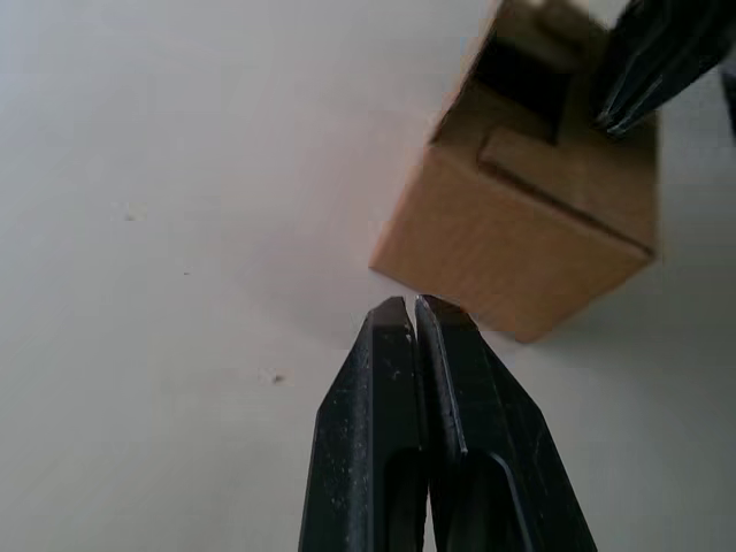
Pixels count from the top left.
The distance from the camera to the spot at pixel [697, 20] is 13.0 cm.
Measured from the camera, the spot at pixel [529, 192] is 12.0 cm away.
Of the two, the spot at pixel [620, 22] and the spot at pixel [396, 339], the farther is the spot at pixel [620, 22].
In the comparison between the spot at pixel [685, 68] and the spot at pixel [451, 313], the closer to the camera is the spot at pixel [451, 313].
From the spot at pixel [685, 68] to the spot at pixel [451, 313] it is 12.1 cm.
Seen from the camera, the spot at pixel [510, 145] lies at a depth of 12.4 cm.
